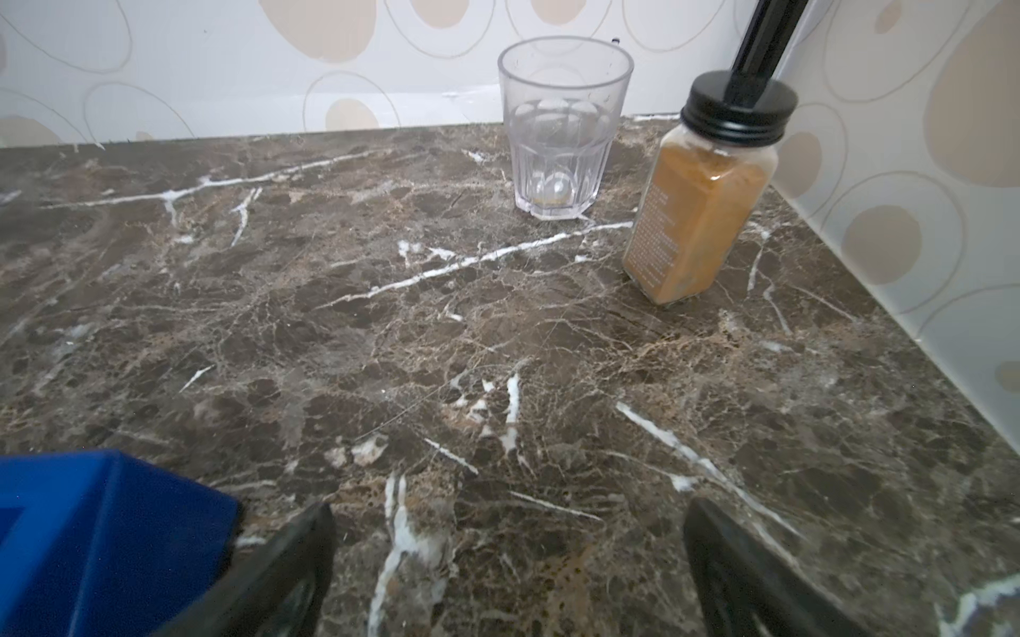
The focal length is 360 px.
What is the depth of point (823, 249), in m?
0.248
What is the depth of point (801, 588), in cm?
6.4
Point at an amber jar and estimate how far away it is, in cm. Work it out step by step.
Location: (717, 160)
Endpoints: (656, 158), (751, 211)
Size in pixels = √((751 − 656)² + (211 − 158)²) = 109 px
Physical size ≈ 5.2 cm
Distance from the camera = focal length × physical size ÷ size in pixels = 360 × 5.2 ÷ 109 = 17.2 cm
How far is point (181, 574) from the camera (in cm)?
12.4
